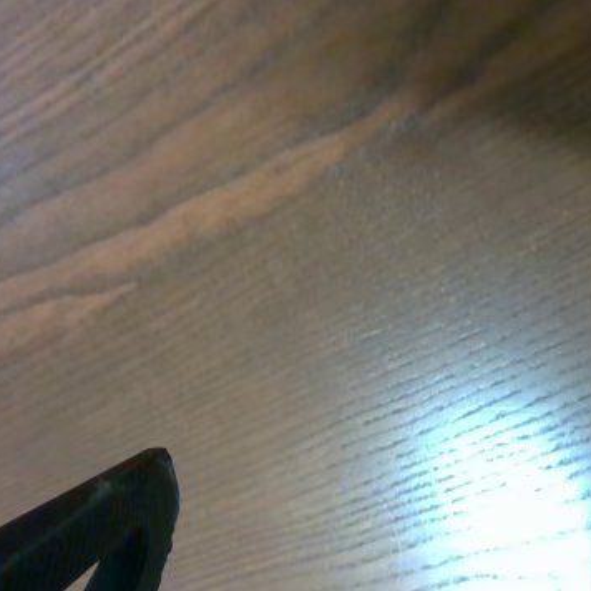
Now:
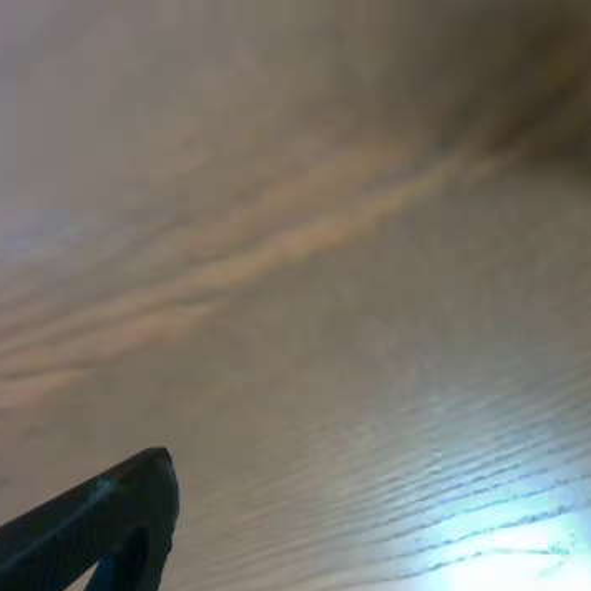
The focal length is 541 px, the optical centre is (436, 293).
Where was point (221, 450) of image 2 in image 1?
hidden
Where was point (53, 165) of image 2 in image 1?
out of view
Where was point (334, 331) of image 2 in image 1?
[268, 324]
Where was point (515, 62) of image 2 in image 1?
out of view
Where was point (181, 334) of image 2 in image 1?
[77, 330]
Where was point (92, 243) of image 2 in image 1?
out of view
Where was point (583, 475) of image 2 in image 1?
[586, 494]
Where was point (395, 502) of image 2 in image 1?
[360, 524]
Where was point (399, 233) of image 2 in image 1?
[341, 196]
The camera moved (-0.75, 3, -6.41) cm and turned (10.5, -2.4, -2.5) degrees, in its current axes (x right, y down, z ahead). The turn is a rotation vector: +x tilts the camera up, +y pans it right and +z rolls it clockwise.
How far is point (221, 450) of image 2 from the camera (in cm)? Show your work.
Match in image 1: hidden, so can't triangulate
Estimated depth ≈ 29.2 cm
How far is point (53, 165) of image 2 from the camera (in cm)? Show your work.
Match in image 1: out of view, so can't triangulate
Estimated depth ≈ 32.4 cm
